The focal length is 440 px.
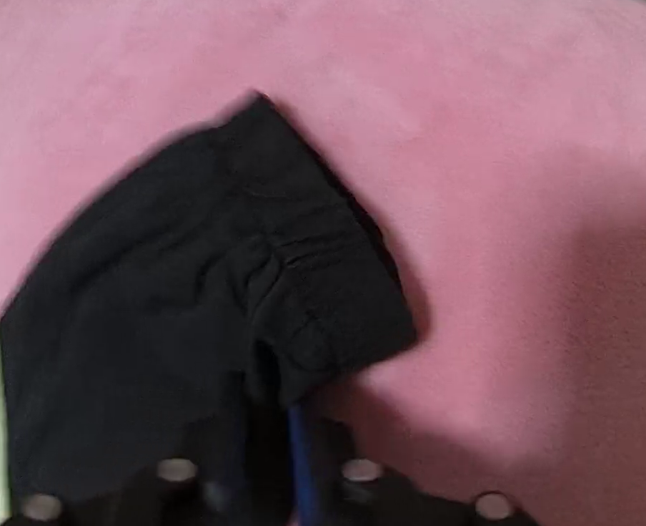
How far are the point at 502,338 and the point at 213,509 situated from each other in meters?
0.088

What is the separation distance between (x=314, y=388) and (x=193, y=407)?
1.73 inches

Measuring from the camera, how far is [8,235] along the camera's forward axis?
0.768 feet

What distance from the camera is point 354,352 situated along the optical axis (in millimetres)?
124

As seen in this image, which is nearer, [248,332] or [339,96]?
[248,332]

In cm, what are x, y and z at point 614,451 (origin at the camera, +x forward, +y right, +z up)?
(9.3, 8.2, -5.0)

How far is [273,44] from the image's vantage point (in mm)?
185

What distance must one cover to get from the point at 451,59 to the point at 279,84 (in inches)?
2.86

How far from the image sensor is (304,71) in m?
0.173

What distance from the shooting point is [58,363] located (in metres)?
0.165

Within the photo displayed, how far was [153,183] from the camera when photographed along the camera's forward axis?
16.9 centimetres

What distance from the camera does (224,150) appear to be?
164 mm

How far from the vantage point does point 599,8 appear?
0.436 feet

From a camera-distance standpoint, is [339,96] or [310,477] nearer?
[310,477]

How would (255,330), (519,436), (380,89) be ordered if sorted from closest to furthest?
1. (519,436)
2. (255,330)
3. (380,89)

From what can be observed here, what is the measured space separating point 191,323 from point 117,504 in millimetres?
86

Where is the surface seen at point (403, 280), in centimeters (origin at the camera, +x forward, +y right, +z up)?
(13.3, 2.5, -0.5)

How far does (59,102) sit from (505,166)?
0.292 m

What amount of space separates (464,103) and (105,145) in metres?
0.182

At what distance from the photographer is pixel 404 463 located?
0.115 m

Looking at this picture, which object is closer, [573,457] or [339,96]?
[573,457]

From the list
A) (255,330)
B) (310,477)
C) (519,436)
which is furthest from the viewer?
(255,330)

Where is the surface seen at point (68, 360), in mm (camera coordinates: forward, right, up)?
(163, -108, -42)
